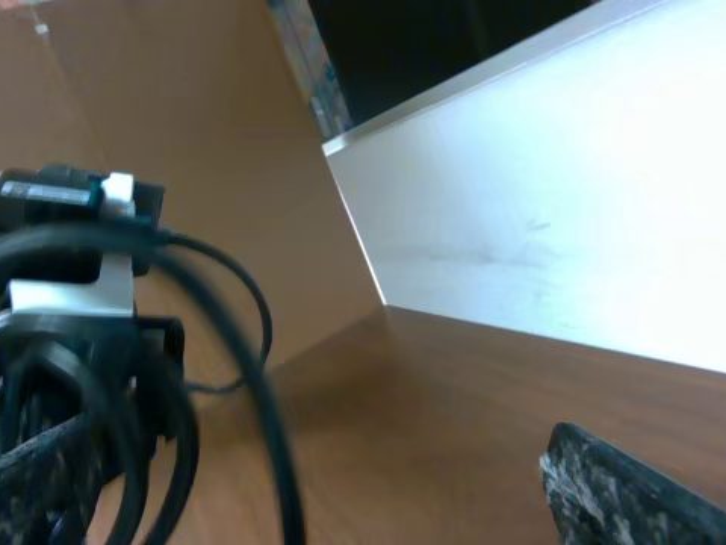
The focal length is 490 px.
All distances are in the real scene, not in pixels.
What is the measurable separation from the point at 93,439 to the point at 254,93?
3.175 feet

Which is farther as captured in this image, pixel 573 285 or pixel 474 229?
pixel 474 229

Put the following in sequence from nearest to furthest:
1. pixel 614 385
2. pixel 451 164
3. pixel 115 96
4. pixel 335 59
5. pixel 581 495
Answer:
pixel 581 495
pixel 614 385
pixel 451 164
pixel 115 96
pixel 335 59

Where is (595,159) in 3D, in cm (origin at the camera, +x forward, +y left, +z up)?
(53.8, -24.6, 12.0)

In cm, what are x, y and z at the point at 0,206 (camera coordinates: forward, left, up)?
(18.5, 14.5, 2.6)

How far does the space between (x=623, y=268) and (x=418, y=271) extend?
1.396ft

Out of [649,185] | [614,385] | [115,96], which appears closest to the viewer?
[649,185]

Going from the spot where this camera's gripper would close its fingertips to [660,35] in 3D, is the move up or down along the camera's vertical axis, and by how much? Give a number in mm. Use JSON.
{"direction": "up", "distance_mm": 237}

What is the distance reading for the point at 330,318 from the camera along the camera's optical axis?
1.06 m

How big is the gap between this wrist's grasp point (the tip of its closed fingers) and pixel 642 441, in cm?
48.3

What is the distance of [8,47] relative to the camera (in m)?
0.76

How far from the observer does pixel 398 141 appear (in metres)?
0.82

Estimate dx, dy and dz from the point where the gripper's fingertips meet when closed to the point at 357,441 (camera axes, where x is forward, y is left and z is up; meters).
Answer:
(0.554, 0.001, -0.188)

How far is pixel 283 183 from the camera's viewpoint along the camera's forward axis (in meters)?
1.00

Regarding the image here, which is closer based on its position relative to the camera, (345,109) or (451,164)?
(451,164)

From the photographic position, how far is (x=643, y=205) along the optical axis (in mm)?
517

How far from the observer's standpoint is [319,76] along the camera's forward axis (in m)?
1.03

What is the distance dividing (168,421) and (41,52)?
0.83m

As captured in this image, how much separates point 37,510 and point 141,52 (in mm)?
960

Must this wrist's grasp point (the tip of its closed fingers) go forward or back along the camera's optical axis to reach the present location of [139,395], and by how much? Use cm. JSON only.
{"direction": "forward", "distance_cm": 13.6}

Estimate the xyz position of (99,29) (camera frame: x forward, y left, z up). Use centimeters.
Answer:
(81.9, 46.1, 42.4)

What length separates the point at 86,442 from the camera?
8.3cm

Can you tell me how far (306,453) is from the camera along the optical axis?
66.4cm

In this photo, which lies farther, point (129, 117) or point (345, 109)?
point (345, 109)

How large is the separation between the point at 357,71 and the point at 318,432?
699mm

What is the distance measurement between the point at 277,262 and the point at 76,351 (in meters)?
0.81

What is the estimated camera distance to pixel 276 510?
1.864 ft
